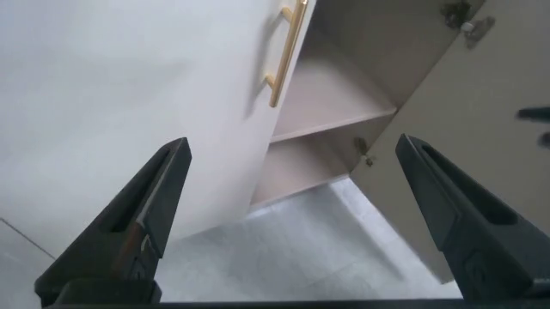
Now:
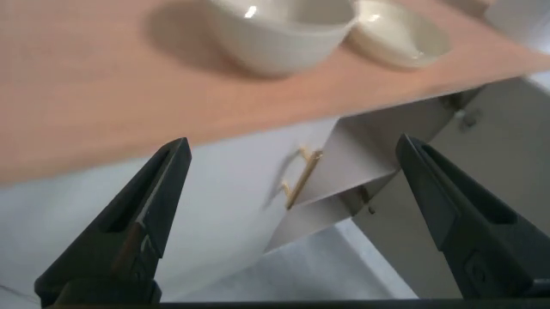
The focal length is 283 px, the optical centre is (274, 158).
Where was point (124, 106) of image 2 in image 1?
out of view
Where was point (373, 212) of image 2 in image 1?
[371, 164]
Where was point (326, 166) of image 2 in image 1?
[319, 100]
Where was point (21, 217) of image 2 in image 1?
out of view
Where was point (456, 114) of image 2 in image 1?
[463, 29]
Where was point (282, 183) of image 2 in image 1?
[265, 73]
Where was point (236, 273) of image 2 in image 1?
[223, 229]
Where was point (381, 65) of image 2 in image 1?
out of view
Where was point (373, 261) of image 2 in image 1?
[371, 222]
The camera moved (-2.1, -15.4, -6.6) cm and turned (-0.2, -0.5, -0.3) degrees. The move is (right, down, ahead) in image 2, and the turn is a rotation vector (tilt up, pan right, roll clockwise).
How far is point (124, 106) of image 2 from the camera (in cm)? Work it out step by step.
Same point in image 1: out of view, so can't triangulate
Depth ≈ 22.7 cm
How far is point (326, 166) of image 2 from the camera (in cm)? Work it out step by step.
Same point in image 1: (319, 100)
Lens distortion: small
Corrected for the turn = (319, 100) rotated by (0.2, 0.5, 0.3) degrees = (322, 99)
Parallax in y = 99 - 166 = -67 px
Pixels from centre = 99 - 158 = -59 px
Depth = (focal length × move down - pixels from centre × move ahead) / parallax = (283 × (-15.4) - (-59) × (-6.6)) / (-67) = (-4358.2 - 389.4) / (-67) = -4747.6 / (-67) = 70.9 cm
